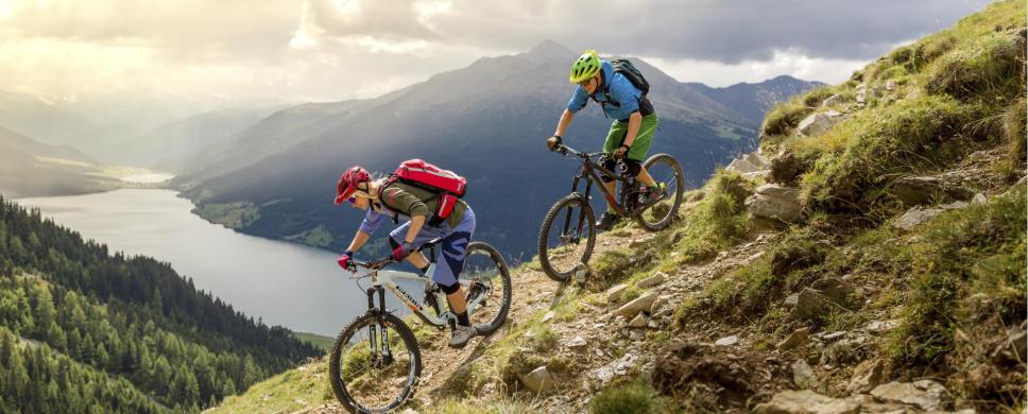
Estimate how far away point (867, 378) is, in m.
5.025
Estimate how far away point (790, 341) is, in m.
5.986
